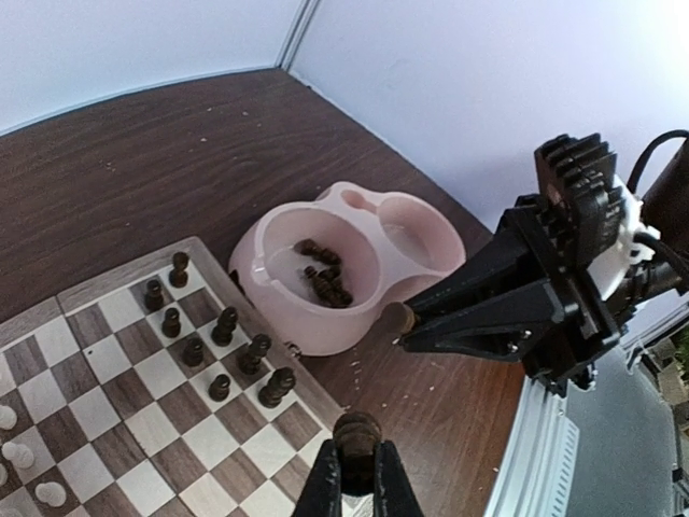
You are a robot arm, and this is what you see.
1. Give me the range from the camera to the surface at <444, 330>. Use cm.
17.4 cm.
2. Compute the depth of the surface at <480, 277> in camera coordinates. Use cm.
17.7 cm.
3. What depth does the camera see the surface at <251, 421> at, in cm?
24.2 cm.
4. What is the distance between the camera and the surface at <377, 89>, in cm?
68.0 cm.
